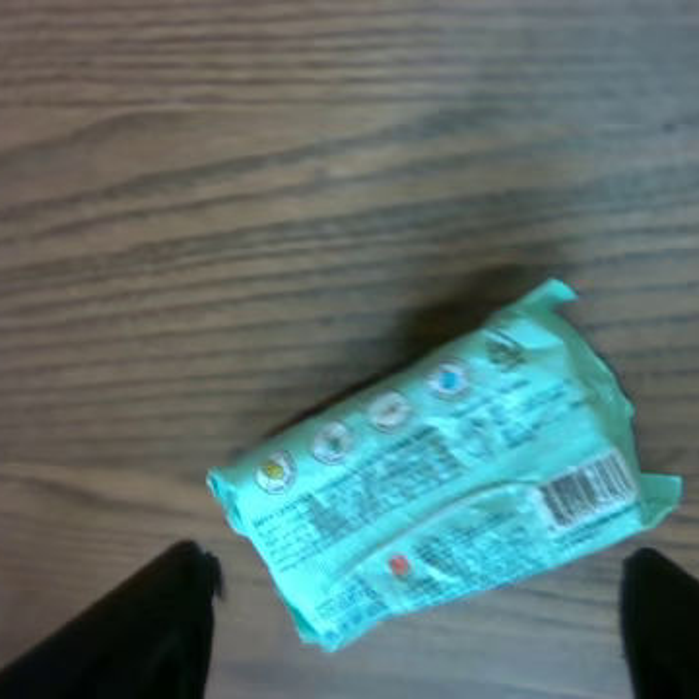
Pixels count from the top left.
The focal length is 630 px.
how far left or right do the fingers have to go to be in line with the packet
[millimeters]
right 7 millimetres

